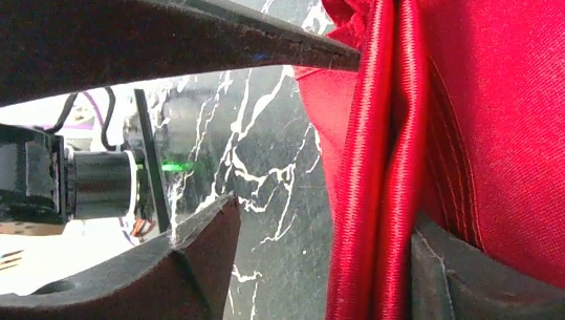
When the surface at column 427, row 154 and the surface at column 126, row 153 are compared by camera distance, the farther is the surface at column 126, row 153.
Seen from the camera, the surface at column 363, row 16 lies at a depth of 14.3 cm.
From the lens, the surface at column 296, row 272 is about 21.4 cm away.
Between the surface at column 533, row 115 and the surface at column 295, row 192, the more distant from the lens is the surface at column 295, row 192.
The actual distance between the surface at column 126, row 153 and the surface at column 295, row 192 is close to 27.2 cm.
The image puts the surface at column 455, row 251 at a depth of 9.1 cm.
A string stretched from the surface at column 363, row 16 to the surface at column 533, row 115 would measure 6.5 cm.
